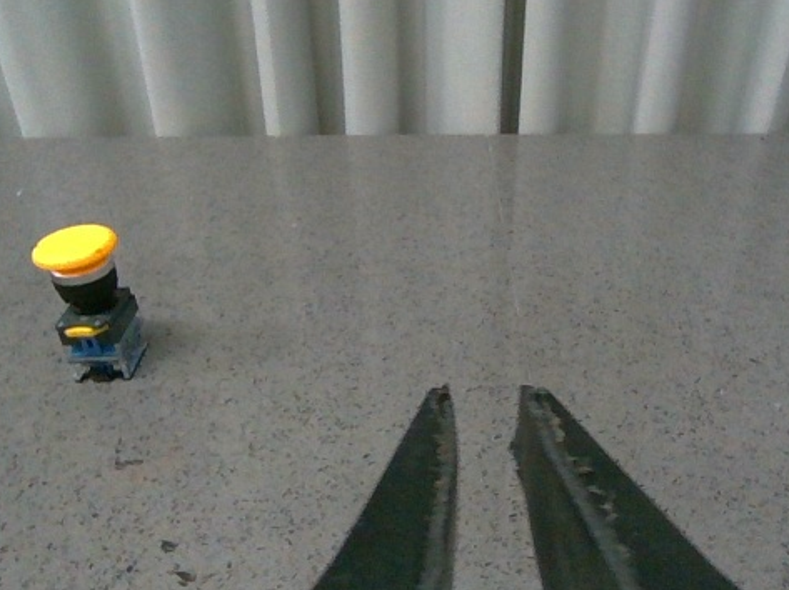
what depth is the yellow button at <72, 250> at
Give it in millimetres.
315 mm.
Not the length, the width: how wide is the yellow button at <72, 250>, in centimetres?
3.8 cm.
